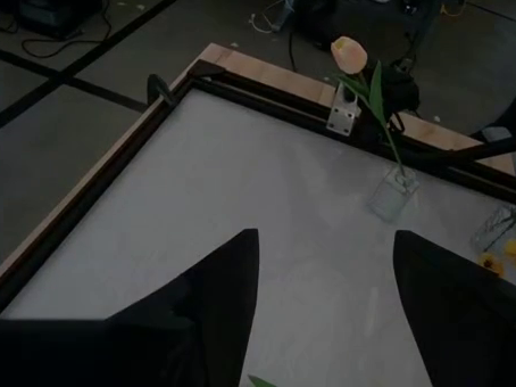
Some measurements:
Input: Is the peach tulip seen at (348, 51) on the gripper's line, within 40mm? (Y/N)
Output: N
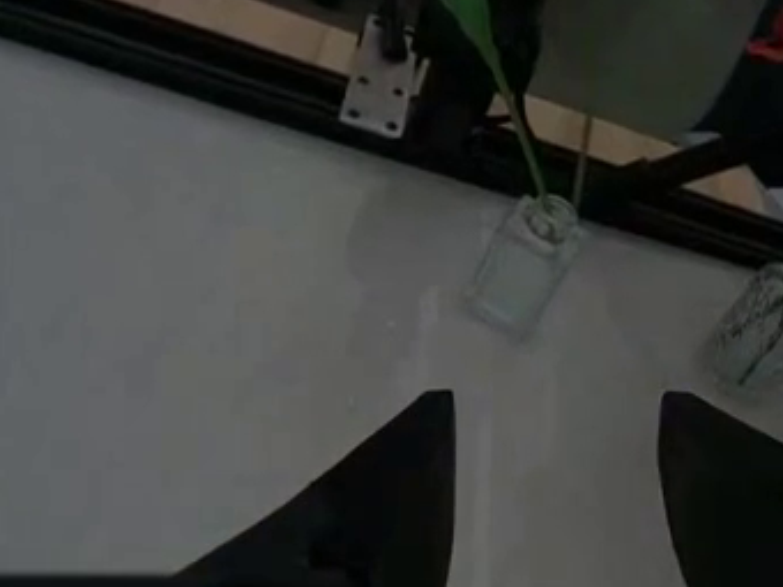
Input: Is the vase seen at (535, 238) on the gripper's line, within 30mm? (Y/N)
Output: N
